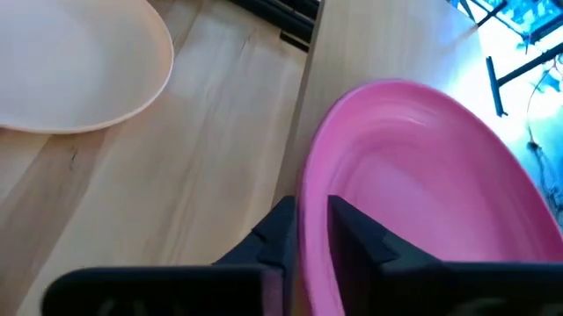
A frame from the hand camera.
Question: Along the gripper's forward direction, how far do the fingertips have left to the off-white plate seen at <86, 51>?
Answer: Looks like 19.3cm.

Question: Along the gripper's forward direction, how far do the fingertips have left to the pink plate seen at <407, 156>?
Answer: Looks like 7.5cm.

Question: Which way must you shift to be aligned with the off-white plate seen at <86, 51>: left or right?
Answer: Left, I think.

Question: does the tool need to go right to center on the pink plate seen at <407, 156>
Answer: Yep.

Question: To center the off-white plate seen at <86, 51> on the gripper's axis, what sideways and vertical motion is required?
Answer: Go 20.3cm to the left and 5.7cm up.

